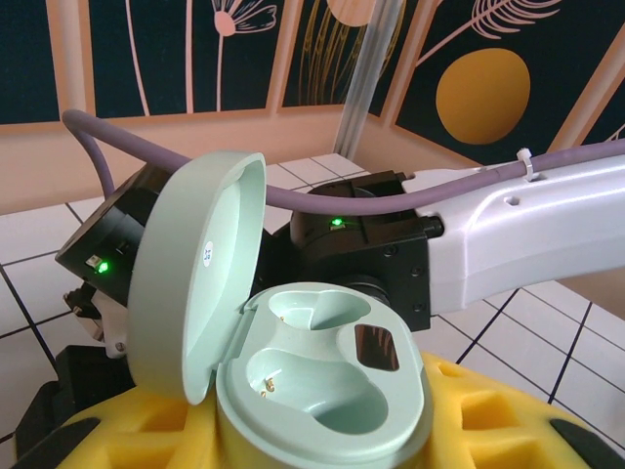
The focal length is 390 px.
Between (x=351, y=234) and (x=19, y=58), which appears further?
(x=19, y=58)

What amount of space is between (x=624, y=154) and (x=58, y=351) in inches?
17.33

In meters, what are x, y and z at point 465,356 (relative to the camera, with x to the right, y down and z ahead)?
(0.191, 0.147, 0.473)

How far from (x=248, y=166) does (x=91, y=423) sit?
0.06 m

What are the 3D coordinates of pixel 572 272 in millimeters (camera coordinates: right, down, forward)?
(127, 17, 185)

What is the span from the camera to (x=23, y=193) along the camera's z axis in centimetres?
49.3

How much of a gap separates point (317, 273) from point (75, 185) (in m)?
0.51

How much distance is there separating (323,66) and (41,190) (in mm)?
552

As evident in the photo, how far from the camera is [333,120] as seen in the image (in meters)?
0.91

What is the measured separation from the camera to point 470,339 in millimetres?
499

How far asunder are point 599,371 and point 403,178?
0.50 meters

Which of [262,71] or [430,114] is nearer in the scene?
[262,71]

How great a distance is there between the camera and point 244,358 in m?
0.07

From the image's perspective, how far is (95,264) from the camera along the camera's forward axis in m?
0.16

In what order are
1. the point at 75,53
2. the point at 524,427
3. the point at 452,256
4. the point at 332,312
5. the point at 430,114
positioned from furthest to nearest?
the point at 430,114 > the point at 75,53 > the point at 452,256 > the point at 332,312 > the point at 524,427

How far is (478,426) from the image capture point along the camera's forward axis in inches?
2.75

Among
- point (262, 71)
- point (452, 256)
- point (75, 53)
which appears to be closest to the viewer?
point (452, 256)

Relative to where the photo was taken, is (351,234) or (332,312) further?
(351,234)

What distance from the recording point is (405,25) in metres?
0.80

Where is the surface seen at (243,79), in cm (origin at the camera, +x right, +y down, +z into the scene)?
(-11.4, -26.7, 65.5)

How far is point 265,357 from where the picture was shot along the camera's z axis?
7.5cm

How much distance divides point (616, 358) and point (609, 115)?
1.267 feet

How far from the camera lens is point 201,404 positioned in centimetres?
6.6
